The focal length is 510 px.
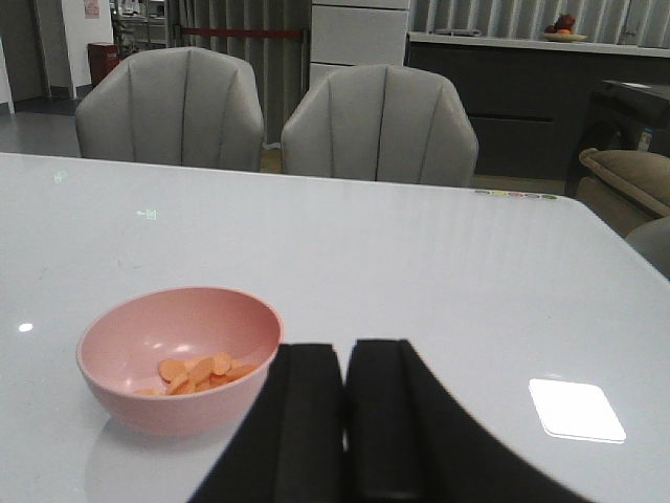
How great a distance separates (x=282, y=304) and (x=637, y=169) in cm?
124.9

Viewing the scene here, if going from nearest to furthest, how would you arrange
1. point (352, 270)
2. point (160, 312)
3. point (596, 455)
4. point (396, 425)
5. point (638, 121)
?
point (396, 425), point (596, 455), point (160, 312), point (352, 270), point (638, 121)

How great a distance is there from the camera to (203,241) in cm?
64.0

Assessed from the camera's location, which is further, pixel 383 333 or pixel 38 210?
pixel 38 210

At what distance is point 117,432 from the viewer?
347mm

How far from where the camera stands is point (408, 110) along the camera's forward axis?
128.7cm

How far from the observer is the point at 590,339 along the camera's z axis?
0.49 meters

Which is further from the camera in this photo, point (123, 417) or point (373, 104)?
point (373, 104)

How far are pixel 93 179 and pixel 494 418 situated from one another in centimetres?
71.5

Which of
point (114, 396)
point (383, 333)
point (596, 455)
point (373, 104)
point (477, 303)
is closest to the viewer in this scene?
point (114, 396)

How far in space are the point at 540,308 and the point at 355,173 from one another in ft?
2.79

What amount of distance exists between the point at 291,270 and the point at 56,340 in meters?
0.24

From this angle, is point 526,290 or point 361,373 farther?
point 526,290

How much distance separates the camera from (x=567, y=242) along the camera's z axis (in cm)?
70.3

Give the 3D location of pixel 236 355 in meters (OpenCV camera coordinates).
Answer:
(-0.075, 0.091, 0.404)

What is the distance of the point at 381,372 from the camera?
0.349ft

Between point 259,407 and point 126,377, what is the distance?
1.057ft

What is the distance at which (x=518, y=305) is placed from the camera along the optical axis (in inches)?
21.10

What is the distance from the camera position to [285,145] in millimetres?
1241

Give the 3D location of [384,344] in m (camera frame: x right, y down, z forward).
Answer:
(0.012, 0.024, 0.118)

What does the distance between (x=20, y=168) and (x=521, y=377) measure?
0.84 metres

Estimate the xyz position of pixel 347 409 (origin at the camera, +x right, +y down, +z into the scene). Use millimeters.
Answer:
(3, 33, 100)

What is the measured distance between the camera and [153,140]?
1.39 metres
